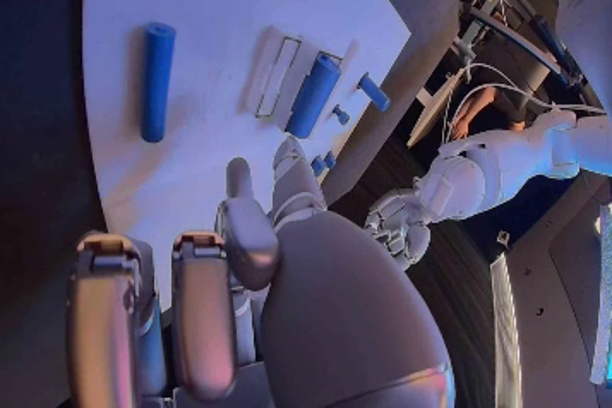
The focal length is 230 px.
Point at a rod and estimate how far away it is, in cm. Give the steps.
Location: (158, 78)
Edges: (154, 141), (160, 23)
Apparent size = sqrt((160 - 154)**2 + (141 - 23)**2) = 118 px
Real size ~ 5.0 cm
Distance = focal length * real size / apparent size = 230 * 5.0 / 118 = 9.7 cm
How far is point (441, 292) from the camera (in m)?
1.55
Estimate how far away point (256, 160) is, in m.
0.23
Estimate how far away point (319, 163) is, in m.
0.33
